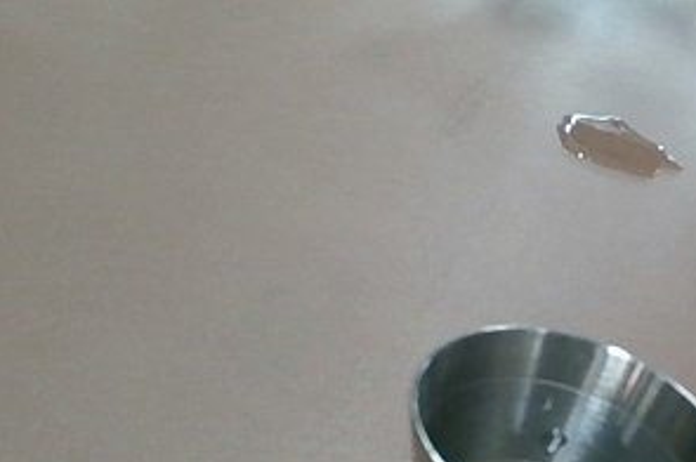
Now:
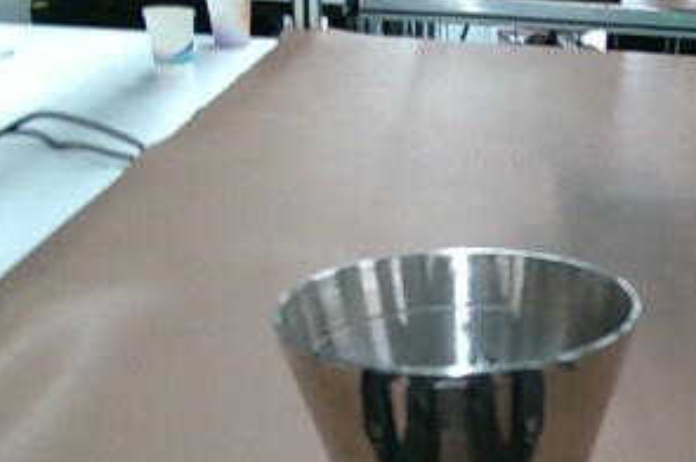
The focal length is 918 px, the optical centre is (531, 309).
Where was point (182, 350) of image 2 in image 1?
out of view
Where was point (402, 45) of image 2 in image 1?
out of view
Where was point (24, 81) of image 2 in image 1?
out of view
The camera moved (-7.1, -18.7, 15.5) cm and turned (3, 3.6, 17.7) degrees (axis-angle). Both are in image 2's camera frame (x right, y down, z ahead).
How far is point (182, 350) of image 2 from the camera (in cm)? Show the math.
In image 1: out of view, so can't triangulate
Depth ~ 57.1 cm
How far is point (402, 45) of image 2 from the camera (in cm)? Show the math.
In image 1: out of view, so can't triangulate
Depth ~ 150.5 cm
